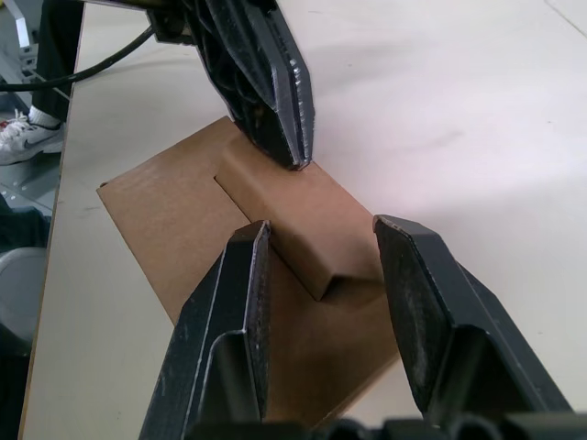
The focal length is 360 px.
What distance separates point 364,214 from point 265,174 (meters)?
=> I get 0.036m.
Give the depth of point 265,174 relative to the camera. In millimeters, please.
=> About 121mm.
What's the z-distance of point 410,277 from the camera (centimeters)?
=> It's roughly 7.4cm from the lens.
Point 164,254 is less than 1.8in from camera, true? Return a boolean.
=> false
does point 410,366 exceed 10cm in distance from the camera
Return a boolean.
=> false
